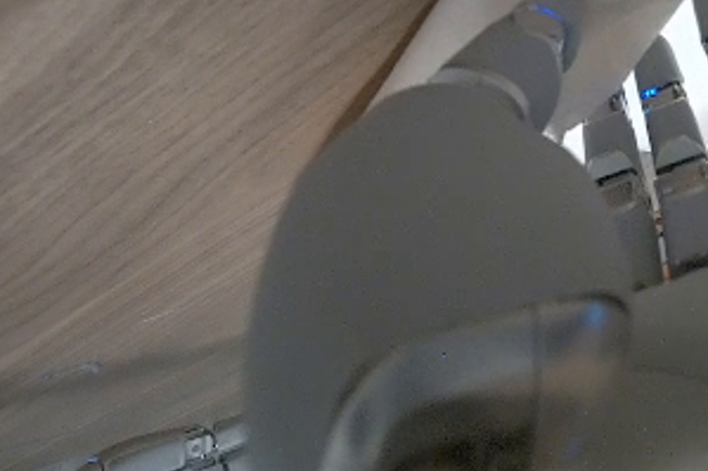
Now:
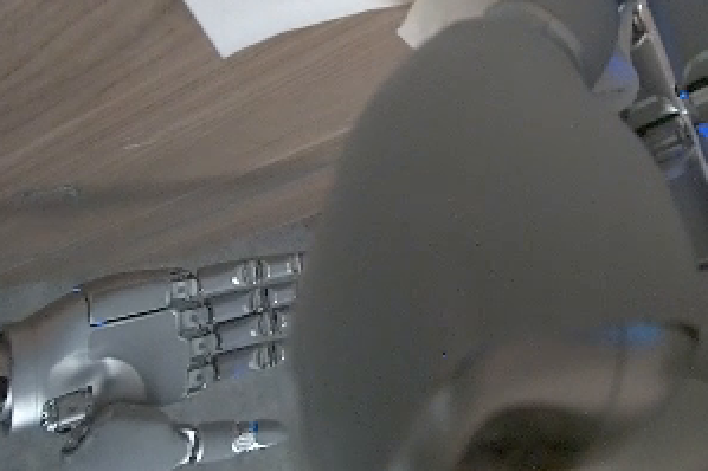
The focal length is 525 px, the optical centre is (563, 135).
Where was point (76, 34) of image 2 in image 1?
[87, 226]
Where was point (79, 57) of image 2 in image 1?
[91, 246]
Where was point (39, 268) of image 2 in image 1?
[67, 446]
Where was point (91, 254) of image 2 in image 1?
[119, 426]
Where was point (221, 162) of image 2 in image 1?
[241, 322]
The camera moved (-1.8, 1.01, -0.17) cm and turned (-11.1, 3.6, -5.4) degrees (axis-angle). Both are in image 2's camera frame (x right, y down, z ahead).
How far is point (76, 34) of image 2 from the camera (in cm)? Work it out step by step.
Match in image 1: (87, 226)
Lens distortion: small, but non-square pixels can throw off triangulation
Depth: about 19.6 cm
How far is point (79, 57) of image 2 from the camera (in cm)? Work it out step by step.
Match in image 1: (91, 246)
Lens distortion: small, but non-square pixels can throw off triangulation
Depth: about 21.3 cm
